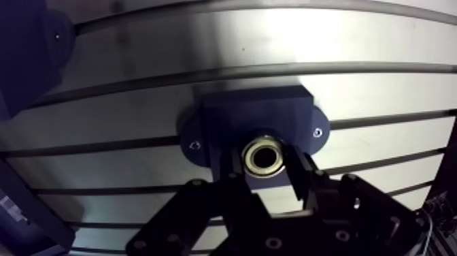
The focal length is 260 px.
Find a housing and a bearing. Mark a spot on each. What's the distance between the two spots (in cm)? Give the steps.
Housing: pixel (251, 112), depth ≈ 17.3 cm
Bearing: pixel (266, 156), depth ≈ 18.3 cm
Difference across the image ≈ 3.2 cm
Depth difference = 18.3 - 17.3 = 1.0 cm
Distance = √(difference across the image² + depth difference²) = √(3.2² + 1.0²) = 3.4 cm
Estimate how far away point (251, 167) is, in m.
0.183
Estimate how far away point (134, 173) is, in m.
0.222
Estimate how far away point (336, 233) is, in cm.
8.2
